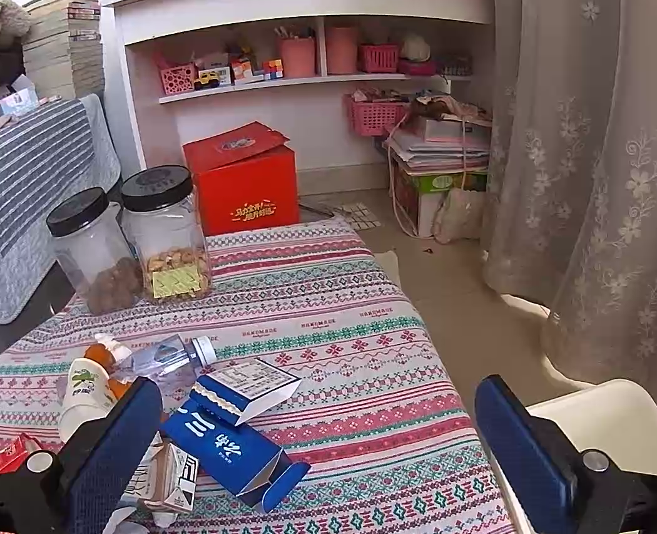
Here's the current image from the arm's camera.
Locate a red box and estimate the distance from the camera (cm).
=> (246, 191), 96 cm
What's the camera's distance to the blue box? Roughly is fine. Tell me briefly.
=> The distance between the lens and the blue box is 29 cm.
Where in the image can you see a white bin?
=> (602, 429)
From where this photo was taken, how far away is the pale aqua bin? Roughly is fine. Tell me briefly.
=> No pale aqua bin in view, so I can't say.
